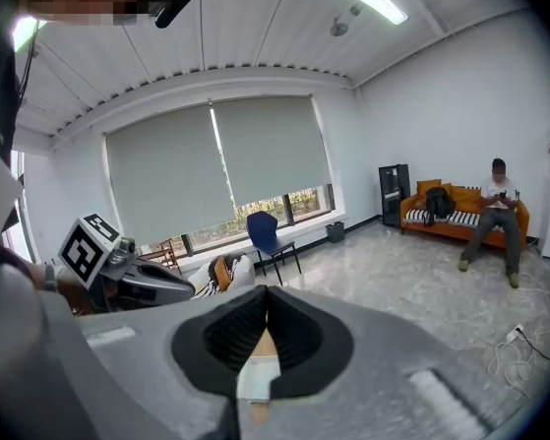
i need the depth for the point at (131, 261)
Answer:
about 0.16 m
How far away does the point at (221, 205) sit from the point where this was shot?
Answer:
about 2.08 m
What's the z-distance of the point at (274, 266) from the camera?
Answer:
about 2.18 m
